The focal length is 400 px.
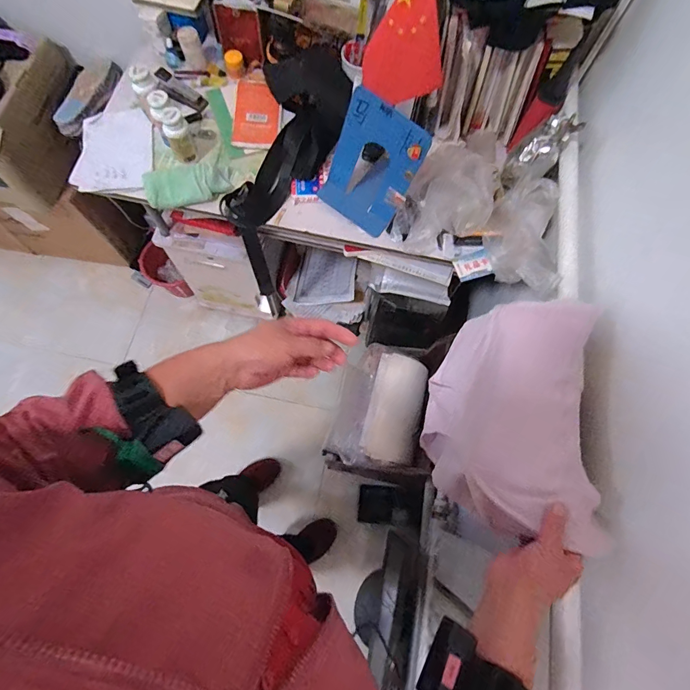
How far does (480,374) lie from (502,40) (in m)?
0.60

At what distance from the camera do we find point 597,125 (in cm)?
79.8

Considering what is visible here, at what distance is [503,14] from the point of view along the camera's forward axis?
69.0cm

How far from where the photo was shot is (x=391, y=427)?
85.4 centimetres

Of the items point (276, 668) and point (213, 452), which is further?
point (213, 452)

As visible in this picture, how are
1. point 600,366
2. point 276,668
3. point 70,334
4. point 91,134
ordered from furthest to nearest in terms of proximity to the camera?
1. point 70,334
2. point 91,134
3. point 600,366
4. point 276,668

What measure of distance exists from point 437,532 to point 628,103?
1.04 m

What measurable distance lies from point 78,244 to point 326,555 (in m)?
1.50

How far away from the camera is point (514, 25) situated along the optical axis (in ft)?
2.28

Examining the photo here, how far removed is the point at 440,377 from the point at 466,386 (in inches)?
3.94

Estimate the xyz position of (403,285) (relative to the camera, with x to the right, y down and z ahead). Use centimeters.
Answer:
(14.7, -14.7, 99.9)

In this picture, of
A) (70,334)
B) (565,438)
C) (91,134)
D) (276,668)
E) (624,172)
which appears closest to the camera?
(276,668)

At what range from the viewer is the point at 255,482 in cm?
132.2

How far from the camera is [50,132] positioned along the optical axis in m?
1.14

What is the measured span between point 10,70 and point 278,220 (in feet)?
2.93

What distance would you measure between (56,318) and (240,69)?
118.4 cm

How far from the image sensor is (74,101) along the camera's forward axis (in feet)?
3.63

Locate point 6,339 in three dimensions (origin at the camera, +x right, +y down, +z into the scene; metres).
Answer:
(-1.356, -0.021, 1.606)

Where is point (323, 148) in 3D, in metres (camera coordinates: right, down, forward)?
(-0.047, -0.424, 0.867)

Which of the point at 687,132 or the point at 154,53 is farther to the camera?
the point at 154,53

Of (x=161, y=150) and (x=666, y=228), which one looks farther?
(x=161, y=150)

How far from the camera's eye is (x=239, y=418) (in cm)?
138.1

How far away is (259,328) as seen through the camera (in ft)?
1.43
